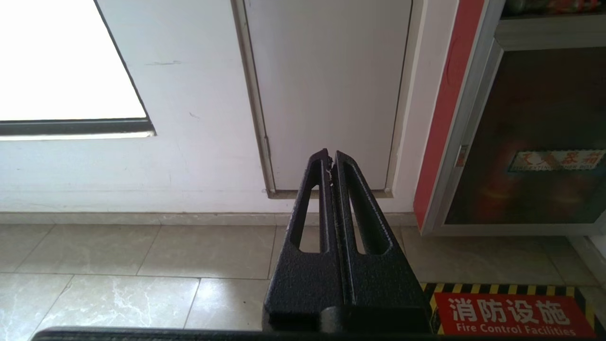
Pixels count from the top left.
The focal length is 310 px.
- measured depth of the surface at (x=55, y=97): 1.229 m
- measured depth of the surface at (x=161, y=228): 1.558 m
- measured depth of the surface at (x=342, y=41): 0.975 m
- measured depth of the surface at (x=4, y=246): 1.571 m
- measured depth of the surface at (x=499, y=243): 1.336 m
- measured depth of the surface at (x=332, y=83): 1.070 m
